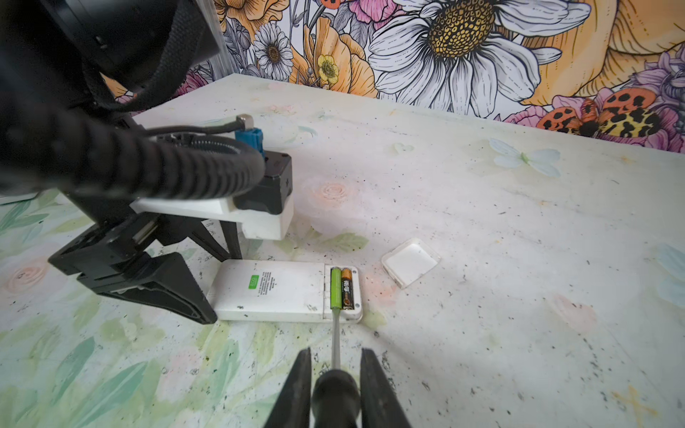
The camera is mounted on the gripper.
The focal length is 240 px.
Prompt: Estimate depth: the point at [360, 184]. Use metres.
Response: 0.351 metres or so.

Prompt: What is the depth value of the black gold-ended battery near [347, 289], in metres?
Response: Looks like 0.221 metres.

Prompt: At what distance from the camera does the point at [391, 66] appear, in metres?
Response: Close to 0.512 metres.

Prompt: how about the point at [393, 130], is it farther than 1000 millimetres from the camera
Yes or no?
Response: no

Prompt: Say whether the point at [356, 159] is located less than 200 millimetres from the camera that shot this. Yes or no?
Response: no

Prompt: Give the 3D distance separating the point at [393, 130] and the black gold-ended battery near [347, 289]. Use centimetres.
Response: I'd say 33.5 centimetres.

